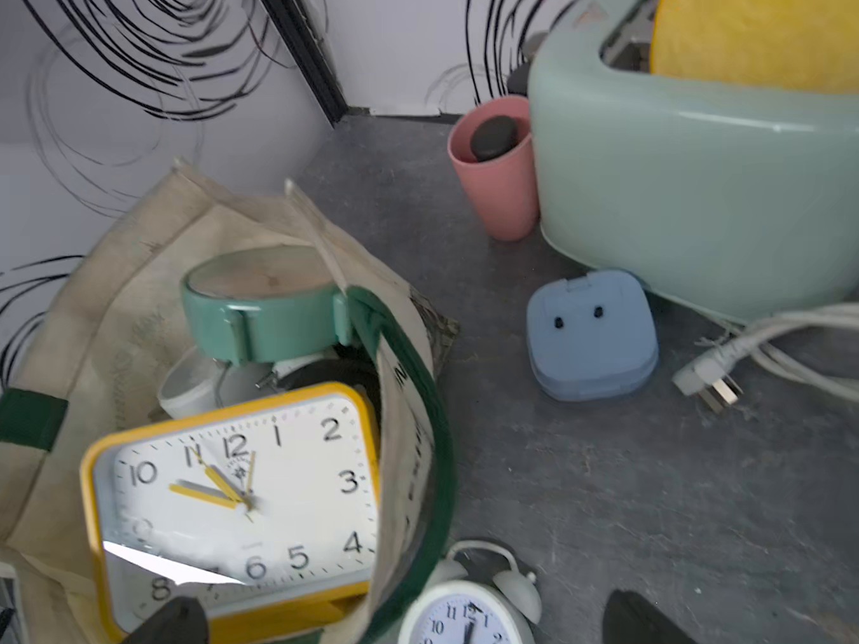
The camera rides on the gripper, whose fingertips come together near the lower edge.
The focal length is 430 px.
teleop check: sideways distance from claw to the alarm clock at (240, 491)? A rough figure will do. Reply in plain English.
Compared with the fingertips, the alarm clock at (240, 491) sits off to the side by 3 inches left.
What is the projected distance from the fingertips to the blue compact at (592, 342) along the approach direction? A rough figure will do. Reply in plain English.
Along the tool axis, the blue compact at (592, 342) sits beyond the tool tip by 9 inches.
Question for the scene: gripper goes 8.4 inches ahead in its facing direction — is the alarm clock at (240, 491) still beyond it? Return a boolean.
False
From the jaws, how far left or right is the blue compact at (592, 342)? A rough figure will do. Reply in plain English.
The lateral offset of the blue compact at (592, 342) from the gripper fingertips is 6 inches right.
